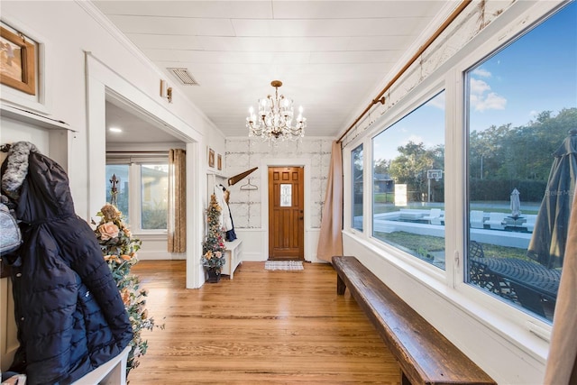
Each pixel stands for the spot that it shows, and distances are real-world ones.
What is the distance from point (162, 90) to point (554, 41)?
2688 mm

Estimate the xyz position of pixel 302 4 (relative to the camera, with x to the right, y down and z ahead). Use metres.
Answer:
(0.09, -1.15, 1.36)

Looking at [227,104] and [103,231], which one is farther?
[227,104]

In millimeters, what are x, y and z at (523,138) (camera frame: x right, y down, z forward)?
(1163, -268, 1099)

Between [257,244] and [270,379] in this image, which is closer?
[270,379]

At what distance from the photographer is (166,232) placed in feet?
15.7

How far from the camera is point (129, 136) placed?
4.16 meters

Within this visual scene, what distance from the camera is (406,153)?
7.33ft

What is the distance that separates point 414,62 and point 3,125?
8.10 feet

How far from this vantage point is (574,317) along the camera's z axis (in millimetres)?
673

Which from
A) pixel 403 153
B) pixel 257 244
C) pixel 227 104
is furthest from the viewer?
pixel 257 244

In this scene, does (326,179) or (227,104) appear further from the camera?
(326,179)

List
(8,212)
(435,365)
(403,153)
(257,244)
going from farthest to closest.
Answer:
1. (257,244)
2. (403,153)
3. (435,365)
4. (8,212)

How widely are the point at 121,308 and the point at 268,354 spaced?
4.33 feet

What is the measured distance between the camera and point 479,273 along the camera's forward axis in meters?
1.34

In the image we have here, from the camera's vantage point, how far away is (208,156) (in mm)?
3479

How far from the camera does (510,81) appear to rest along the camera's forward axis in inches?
45.7

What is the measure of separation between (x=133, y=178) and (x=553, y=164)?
19.1 feet

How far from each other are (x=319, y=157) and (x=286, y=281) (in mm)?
2447

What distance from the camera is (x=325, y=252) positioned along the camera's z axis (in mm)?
4254

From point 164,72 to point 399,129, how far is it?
242 centimetres

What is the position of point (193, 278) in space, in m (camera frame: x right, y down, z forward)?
(-1.36, 1.22, 3.17)

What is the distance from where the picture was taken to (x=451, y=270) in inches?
58.1
